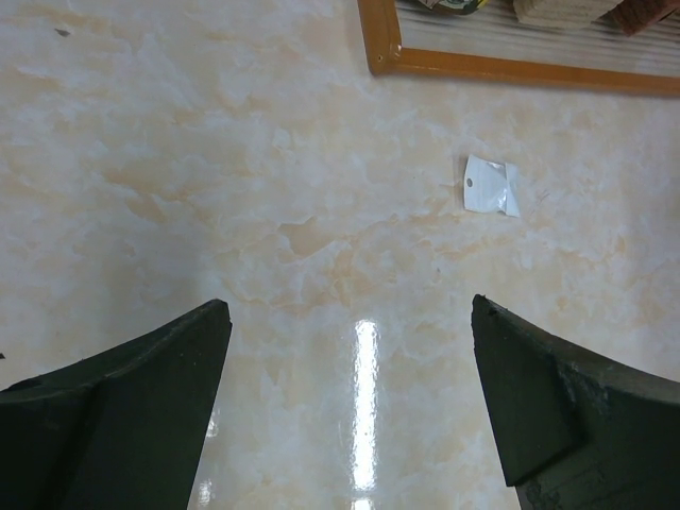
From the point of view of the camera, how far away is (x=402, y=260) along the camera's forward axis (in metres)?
0.345

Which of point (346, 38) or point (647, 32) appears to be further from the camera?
point (647, 32)

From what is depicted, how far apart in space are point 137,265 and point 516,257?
0.320m

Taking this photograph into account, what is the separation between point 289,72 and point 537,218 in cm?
26.8

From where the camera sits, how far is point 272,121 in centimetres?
32.2

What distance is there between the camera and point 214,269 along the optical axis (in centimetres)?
29.1

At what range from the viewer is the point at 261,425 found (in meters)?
0.287

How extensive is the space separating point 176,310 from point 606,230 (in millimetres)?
428

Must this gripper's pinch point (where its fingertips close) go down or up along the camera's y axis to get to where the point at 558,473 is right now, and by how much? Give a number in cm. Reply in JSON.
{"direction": "down", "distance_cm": 2.6}

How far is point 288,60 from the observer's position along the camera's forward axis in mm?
335

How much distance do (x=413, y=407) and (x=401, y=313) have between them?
0.245 ft

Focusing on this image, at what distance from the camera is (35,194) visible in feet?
0.850

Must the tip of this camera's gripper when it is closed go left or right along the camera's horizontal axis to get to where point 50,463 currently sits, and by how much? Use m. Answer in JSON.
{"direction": "left", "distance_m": 0.046}

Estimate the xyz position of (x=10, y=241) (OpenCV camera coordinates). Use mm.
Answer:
(-205, -9, 251)

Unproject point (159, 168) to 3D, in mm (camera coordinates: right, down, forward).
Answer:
(-129, -61, 288)

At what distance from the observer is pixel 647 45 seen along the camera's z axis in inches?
20.09

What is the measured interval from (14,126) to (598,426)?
336 mm

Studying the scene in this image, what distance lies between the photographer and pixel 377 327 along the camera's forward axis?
12.93 inches

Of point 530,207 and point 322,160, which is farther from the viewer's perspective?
point 530,207

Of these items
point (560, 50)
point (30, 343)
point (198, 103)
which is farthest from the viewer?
point (560, 50)

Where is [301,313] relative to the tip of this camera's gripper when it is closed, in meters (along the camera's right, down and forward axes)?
(-0.034, 0.024, 0.159)

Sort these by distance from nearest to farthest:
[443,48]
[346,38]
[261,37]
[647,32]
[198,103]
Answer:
1. [198,103]
2. [261,37]
3. [346,38]
4. [443,48]
5. [647,32]

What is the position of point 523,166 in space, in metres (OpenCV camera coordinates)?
(0.176, -0.089, 0.409)

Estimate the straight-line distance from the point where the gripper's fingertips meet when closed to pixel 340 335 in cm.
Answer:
17.3

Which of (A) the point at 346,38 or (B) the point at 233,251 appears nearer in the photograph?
(B) the point at 233,251

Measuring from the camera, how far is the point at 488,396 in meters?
0.130

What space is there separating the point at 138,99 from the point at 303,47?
0.137 m
